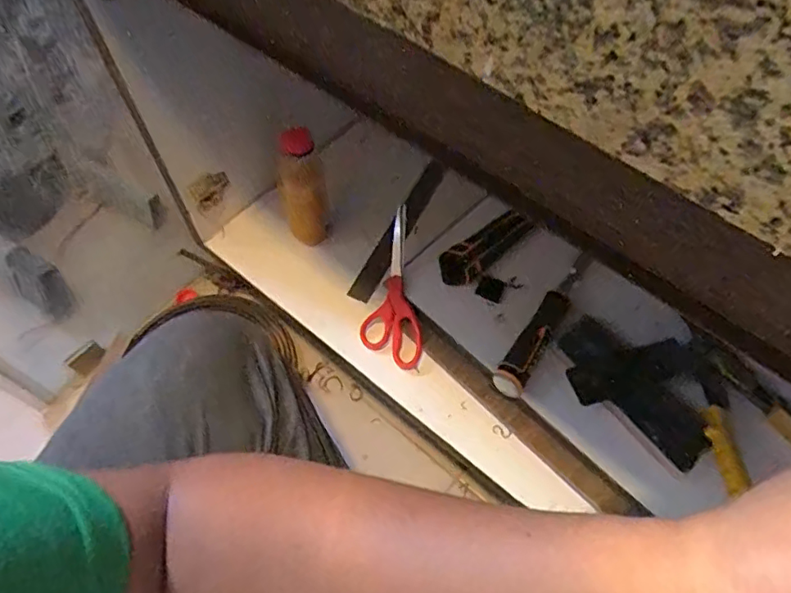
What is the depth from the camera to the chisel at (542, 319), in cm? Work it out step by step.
Edges: (582, 252), (502, 393)
Physical size parallel to the image plane ≈ 17.4 cm
Size in the image = √((582 - 502)² + (393 - 252)²) = 162 px
Focal length ≈ 570 px
Depth = focal length × physical size / size in the image = 570 × 17.4 / 162 = 61.2 cm
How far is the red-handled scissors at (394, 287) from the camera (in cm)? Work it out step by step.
Edges: (397, 209), (417, 367)
Physical size parallel to the image plane ≈ 18.6 cm
Size in the image = √((417 - 397)² + (367 - 209)²) = 159 px
Depth = focal length × physical size / size in the image = 570 × 18.6 / 159 = 66.7 cm
